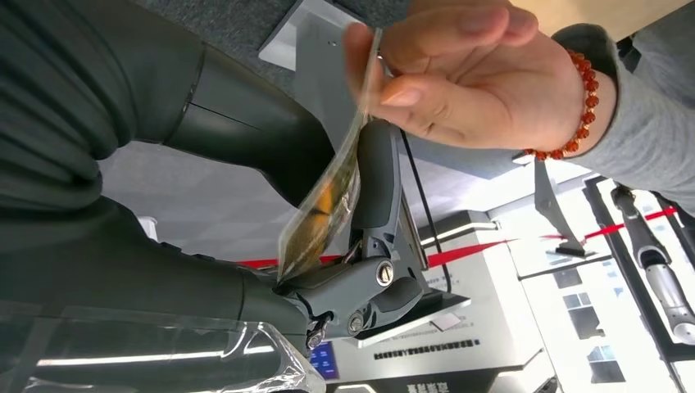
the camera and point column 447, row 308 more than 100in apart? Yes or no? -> no
